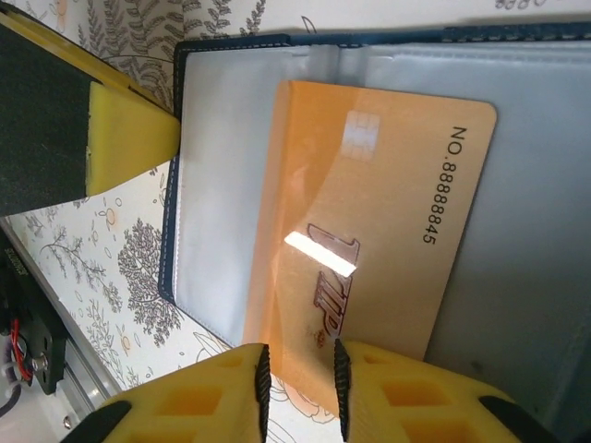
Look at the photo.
What's the distance to the orange credit card located at (369, 211) from the camera position?
A. 3.7 inches
B. 2.5 inches
Answer: A
What's the distance to the spot at (218, 125) from the camera position?
A. 46.9 inches
B. 10.7 inches
C. 22.5 inches
D. 5.1 inches
Answer: D
What's the distance to the open card holder located at (231, 129) from the camera position?
A. 5.0 inches
B. 10.7 inches
C. 2.3 inches
Answer: A
What's the distance to the spot at (476, 251) from the camera position?
A. 5.9 inches
B. 3.2 inches
Answer: B
What's the distance to the spot at (7, 185) from the camera position?
A. 4.0 inches
B. 2.7 inches
C. 6.0 inches
Answer: A
What's the distance to the spot at (173, 408) from the camera position?
A. 5.2 inches
B. 1.4 inches
C. 0.7 inches
D. 2.7 inches
Answer: D
Tell me the distance from the viewpoint to the spot at (442, 96).
A. 5.8 inches
B. 10.5 inches
C. 3.2 inches
Answer: C
